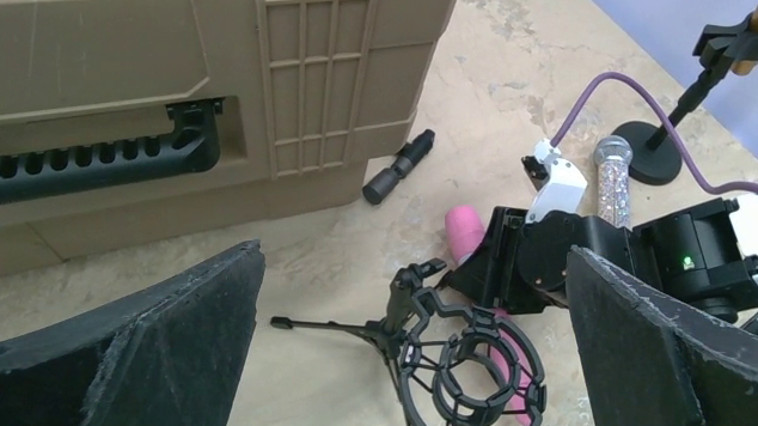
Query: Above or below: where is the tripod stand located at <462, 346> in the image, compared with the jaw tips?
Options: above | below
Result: below
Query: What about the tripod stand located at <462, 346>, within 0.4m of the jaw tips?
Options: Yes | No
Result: Yes
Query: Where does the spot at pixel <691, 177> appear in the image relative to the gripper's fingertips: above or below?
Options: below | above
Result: above
